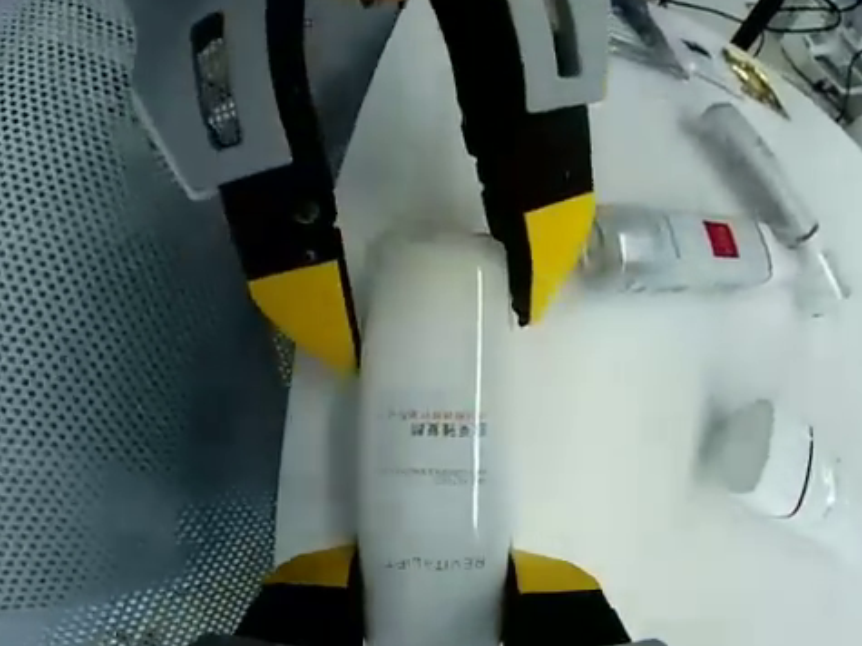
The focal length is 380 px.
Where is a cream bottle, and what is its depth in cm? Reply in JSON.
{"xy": [434, 521], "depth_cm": 8.3}
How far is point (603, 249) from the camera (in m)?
0.110
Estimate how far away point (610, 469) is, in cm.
12.4
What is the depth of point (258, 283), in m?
0.078
